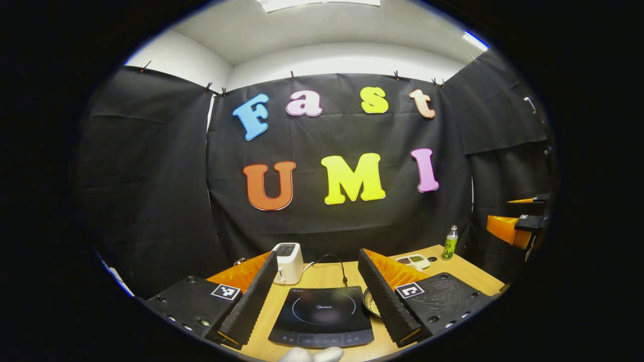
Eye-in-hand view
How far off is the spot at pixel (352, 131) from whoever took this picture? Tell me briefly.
Its depth is about 90.0 cm.
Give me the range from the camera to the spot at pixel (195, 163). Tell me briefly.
Maybe 74.5 cm.
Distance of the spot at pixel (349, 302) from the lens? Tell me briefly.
Its depth is about 37.3 cm.
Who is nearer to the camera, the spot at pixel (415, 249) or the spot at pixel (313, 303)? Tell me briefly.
Looks like the spot at pixel (313, 303).
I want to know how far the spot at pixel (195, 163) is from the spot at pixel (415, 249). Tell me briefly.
Looks like 148.5 cm.
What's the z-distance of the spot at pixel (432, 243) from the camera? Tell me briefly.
Roughly 76.9 cm.
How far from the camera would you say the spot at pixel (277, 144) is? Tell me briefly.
Roughly 89.5 cm from the viewpoint.
